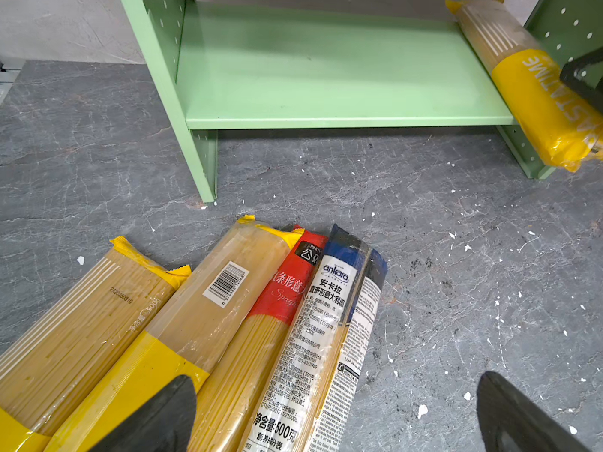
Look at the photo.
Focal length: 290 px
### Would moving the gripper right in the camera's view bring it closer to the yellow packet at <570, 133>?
Yes.

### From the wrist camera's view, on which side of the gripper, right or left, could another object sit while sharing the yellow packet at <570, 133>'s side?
Right.

